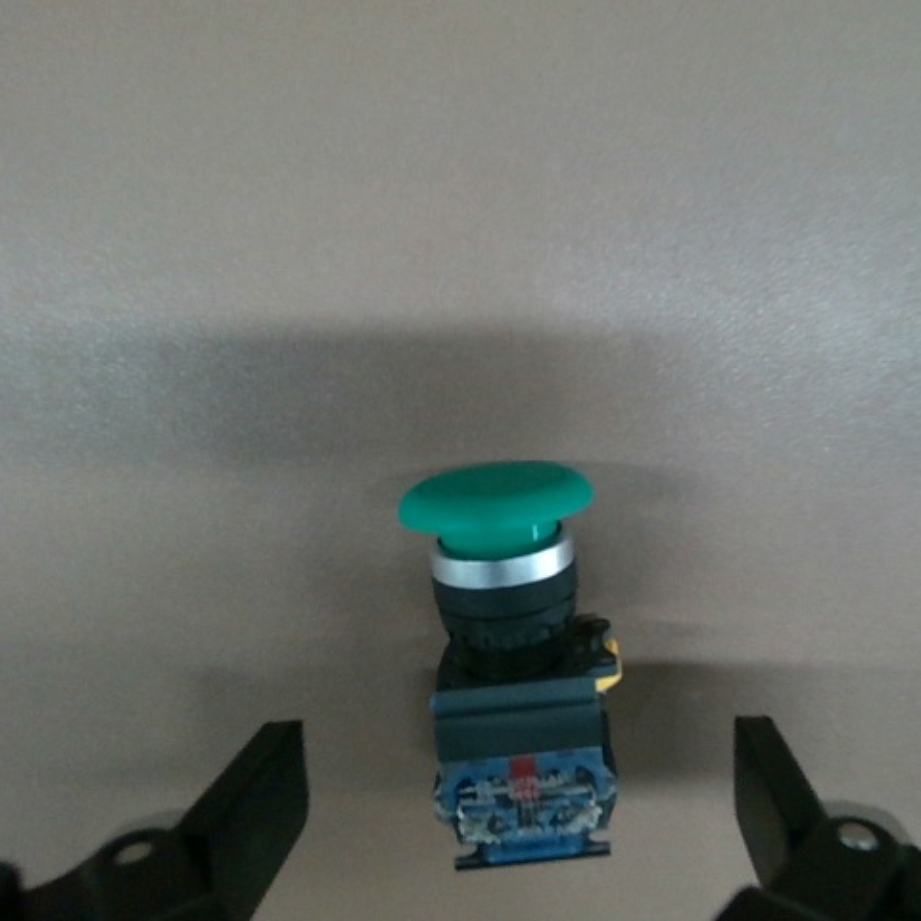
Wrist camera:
required vertical fingertip shift to the green-capped button at <501, 509>, wrist frame - 53 millimeters up.
side shift to align with the green-capped button at <501, 509> - 2 millimeters to the left.
